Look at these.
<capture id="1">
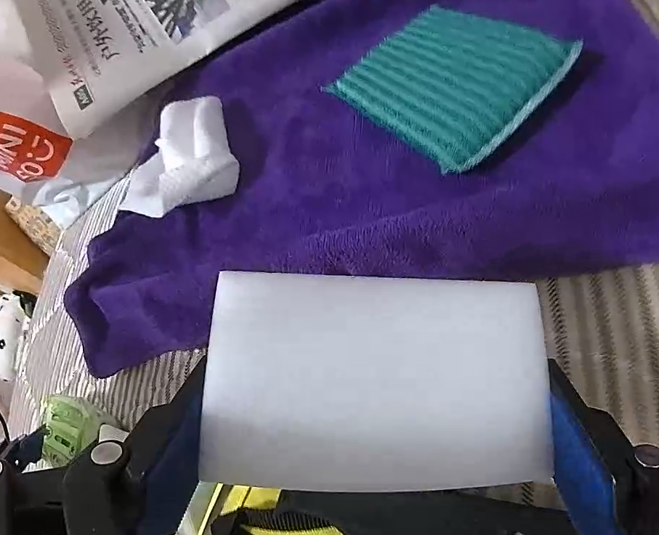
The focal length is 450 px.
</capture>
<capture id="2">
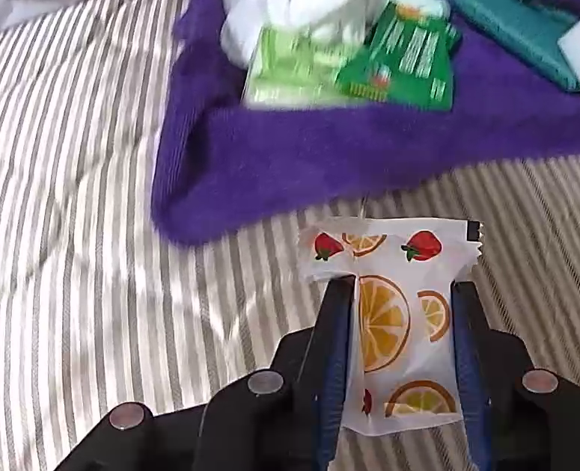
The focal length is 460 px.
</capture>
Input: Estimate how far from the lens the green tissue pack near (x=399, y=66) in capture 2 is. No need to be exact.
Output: Looks like 9 inches.
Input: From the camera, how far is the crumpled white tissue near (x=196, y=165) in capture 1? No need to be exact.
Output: Close to 10 inches.
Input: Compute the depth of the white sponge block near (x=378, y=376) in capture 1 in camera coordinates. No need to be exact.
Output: About 4 inches from the camera.
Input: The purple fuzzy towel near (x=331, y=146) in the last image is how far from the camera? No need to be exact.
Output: Estimated at 8 inches.
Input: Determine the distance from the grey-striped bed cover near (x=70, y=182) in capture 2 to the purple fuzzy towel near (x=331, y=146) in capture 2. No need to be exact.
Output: The distance is about 5 inches.
